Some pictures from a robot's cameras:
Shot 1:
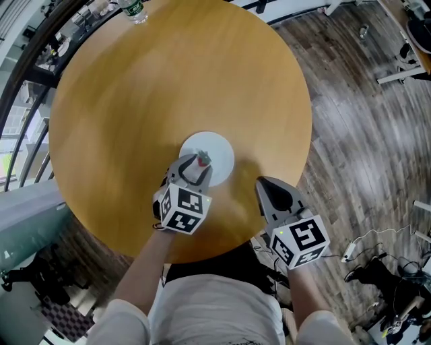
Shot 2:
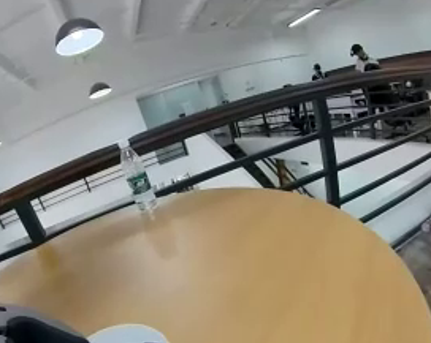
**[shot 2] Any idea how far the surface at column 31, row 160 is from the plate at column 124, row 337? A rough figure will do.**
Straight line: 6.4 m.

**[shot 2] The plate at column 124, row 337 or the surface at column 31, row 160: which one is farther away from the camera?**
That's the surface at column 31, row 160.

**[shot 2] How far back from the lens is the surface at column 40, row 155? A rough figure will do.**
The depth is 5.0 m.

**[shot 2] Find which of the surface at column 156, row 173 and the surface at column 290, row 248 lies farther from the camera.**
The more distant is the surface at column 156, row 173.

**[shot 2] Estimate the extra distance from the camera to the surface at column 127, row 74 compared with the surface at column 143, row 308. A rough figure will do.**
That's about 5.3 m.

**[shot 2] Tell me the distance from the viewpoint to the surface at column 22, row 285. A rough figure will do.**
Its depth is about 0.4 m.

